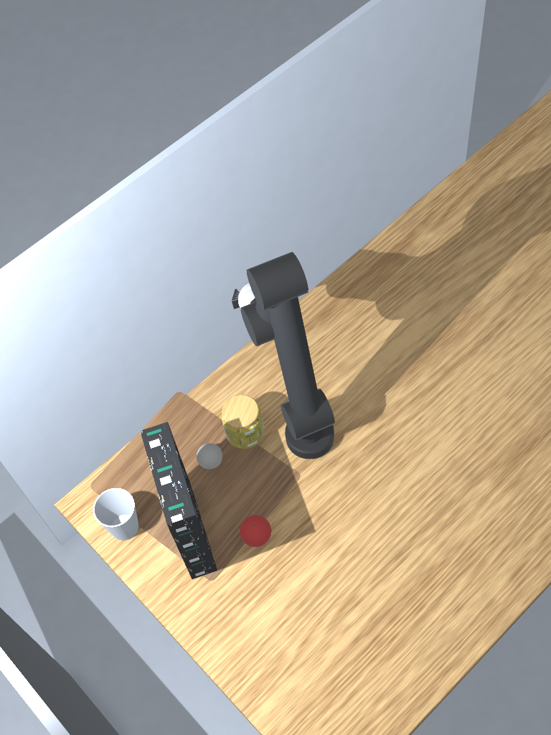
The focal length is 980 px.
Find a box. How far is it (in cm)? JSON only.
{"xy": [178, 500], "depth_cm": 178.3}
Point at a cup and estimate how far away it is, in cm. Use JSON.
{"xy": [117, 512], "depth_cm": 208.6}
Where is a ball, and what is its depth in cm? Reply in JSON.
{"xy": [209, 456], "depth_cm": 210.0}
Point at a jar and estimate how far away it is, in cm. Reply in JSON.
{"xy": [242, 421], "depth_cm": 207.9}
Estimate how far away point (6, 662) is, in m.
1.48
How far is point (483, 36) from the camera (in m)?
4.00
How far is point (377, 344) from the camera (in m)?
2.28
